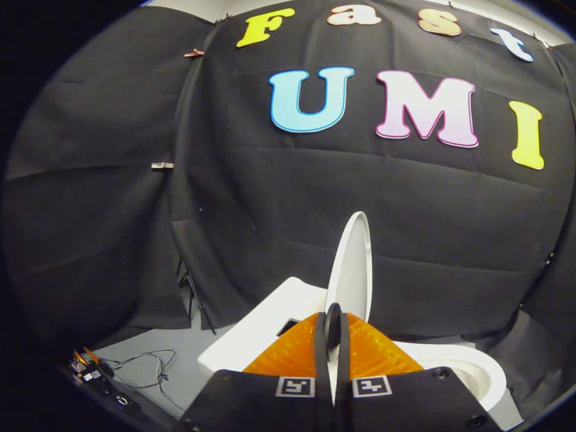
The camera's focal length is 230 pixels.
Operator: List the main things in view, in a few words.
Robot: White toilet, gripper, black curtains, colorful letters, cables
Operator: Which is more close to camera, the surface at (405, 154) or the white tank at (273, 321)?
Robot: white tank at (273, 321)
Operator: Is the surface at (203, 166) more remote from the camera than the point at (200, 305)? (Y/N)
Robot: N.
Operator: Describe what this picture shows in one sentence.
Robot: A gripper with orange fingers is at the raised lid of a white toilet, in front of black curtains decorated with colorful letters.
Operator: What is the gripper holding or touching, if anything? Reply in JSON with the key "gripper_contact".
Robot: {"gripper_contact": "white toilet lid"}
